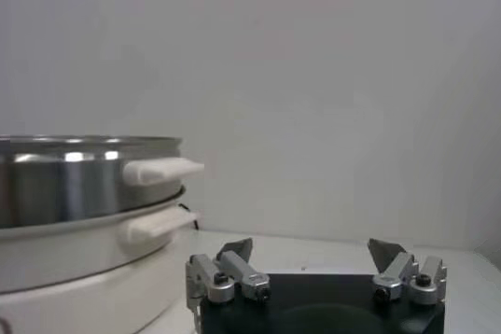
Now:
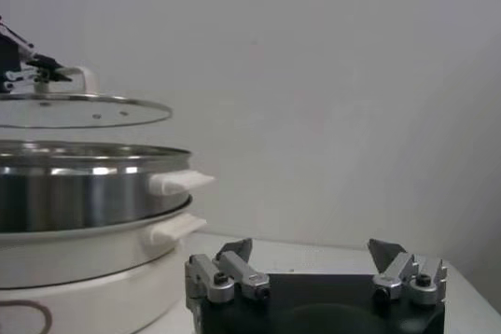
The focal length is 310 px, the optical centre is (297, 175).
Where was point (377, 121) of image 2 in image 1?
[393, 100]
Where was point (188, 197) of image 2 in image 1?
[181, 188]
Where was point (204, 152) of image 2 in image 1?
[208, 144]
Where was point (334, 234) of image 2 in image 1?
[350, 227]
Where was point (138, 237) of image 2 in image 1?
[115, 233]
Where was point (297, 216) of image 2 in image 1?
[309, 209]
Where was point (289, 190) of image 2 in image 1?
[300, 181]
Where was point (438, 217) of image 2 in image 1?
[467, 205]
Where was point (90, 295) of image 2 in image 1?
[58, 302]
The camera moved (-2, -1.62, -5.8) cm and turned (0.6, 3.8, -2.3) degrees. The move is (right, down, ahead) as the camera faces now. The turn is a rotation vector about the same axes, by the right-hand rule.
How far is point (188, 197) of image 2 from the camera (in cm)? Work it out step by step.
Same point in image 1: (181, 188)
Lens distortion: small
With the camera's turn undone = (181, 188) rotated by (-0.6, -3.8, 2.3) degrees = (156, 186)
Disparity in x = 156 - 188 = -32 px
Pixels from centre = 156 - 297 = -141 px
Depth = (focal length * move right - pixels from centre * move ahead) / disparity = (310 * (-2) - (-141) * (-5.8)) / (-32) = (-620 - 817.8) / (-32) = -1437.8 / (-32) = 44.9 cm
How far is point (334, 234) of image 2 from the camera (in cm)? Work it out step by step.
Same point in image 1: (350, 227)
Lens distortion: small
With the camera's turn undone = (350, 227) rotated by (-0.6, -3.8, 2.3) degrees = (327, 232)
Disparity in x = 327 - 334 = -7 px, too small to triangulate
Estimated depth: about 70.5 cm
